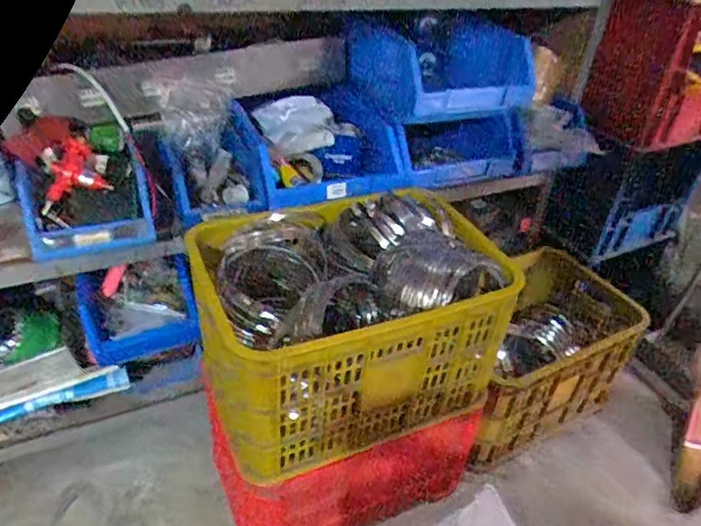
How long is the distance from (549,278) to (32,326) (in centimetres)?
128.1

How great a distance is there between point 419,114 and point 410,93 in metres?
0.07

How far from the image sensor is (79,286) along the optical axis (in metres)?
1.14

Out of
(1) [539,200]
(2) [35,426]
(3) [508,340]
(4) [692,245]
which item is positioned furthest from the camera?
(4) [692,245]

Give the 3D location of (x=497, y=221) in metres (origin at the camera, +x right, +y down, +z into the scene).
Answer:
(0.449, -0.128, 1.685)

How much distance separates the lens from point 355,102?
124.3cm

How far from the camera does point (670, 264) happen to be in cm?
177.8

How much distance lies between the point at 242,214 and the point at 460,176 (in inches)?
22.11

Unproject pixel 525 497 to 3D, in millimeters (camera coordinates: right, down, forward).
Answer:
(424, 569, 1335)

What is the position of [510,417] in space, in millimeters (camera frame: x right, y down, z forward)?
(375, 363, 1291)

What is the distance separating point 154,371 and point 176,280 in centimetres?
22.1

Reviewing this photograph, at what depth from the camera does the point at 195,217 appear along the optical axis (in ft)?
3.63

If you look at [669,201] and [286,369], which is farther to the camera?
[669,201]

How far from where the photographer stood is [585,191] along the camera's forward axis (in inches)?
59.91

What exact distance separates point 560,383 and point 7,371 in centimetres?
124.2

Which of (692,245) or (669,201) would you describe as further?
(692,245)

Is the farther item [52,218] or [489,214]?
[489,214]

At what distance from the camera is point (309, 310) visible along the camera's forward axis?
3.108ft

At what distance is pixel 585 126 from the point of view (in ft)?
3.86

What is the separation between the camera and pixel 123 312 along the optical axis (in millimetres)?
1148

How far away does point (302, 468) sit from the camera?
0.97 metres

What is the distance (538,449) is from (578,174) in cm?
69.7

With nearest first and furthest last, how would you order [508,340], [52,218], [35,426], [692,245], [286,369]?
[286,369], [52,218], [35,426], [508,340], [692,245]
